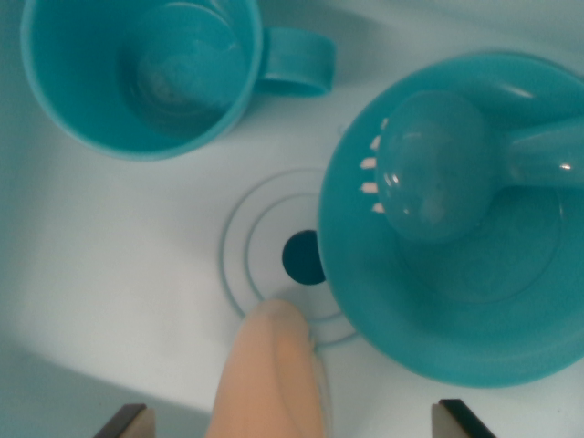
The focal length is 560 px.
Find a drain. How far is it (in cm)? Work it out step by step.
Position in the image: (304, 257)
Edges: (296, 234), (306, 285)
Apparent size = √((306 - 296)² + (285 - 234)²) = 52 px
Real size ≈ 1.7 cm
Distance = focal length · real size / apparent size = 560 · 1.7 / 52 = 18.3 cm
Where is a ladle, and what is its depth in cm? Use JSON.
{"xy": [433, 164], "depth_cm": 14.5}
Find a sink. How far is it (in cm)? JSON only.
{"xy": [109, 301], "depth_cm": 18.4}
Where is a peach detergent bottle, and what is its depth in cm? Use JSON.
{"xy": [271, 374], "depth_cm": 13.1}
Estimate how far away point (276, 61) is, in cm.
13.8
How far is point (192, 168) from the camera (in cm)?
18.1
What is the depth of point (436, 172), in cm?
14.5
